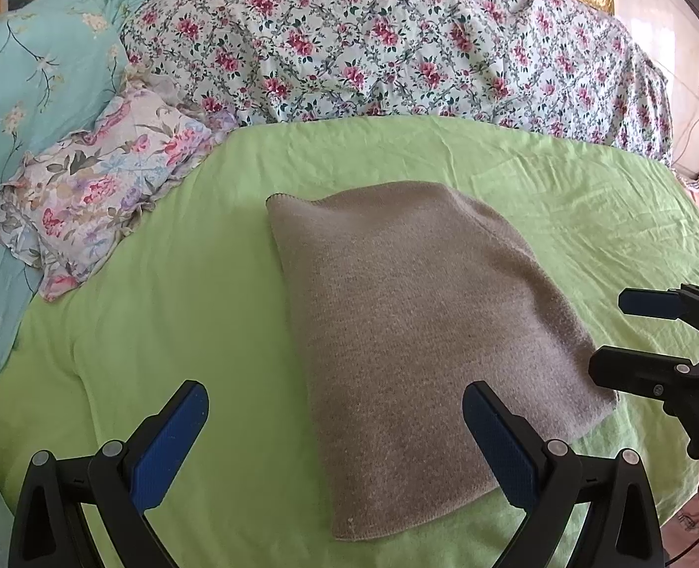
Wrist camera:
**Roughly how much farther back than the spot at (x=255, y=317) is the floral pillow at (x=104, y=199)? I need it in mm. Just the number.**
58

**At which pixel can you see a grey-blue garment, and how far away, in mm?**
grey-blue garment not visible

